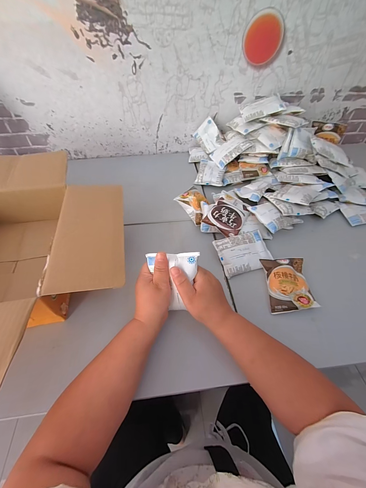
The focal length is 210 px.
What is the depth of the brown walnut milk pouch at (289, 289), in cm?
46.3
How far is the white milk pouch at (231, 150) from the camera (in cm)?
72.1
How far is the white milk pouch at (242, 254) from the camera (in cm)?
51.1
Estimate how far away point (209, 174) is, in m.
0.71
